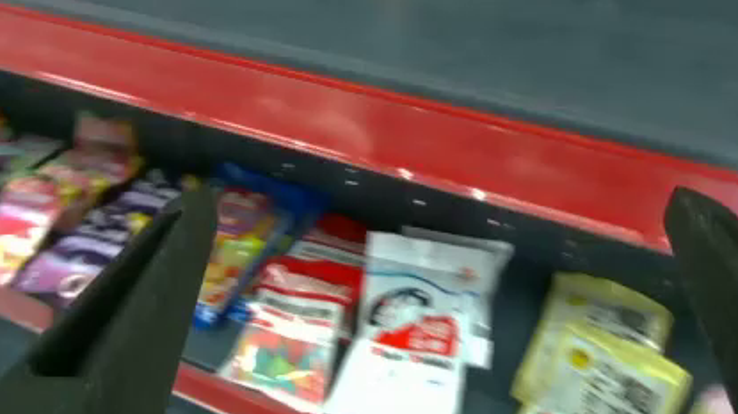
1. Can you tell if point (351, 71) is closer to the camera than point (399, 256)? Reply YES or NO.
YES
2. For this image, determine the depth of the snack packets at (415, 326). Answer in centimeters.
around 63.5 centimetres
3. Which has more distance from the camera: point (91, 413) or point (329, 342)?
point (329, 342)
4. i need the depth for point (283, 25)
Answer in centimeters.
around 35.0 centimetres
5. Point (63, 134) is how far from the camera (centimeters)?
around 101.9 centimetres
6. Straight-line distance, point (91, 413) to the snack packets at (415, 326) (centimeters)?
around 57.6 centimetres
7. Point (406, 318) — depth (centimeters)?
around 64.2 centimetres
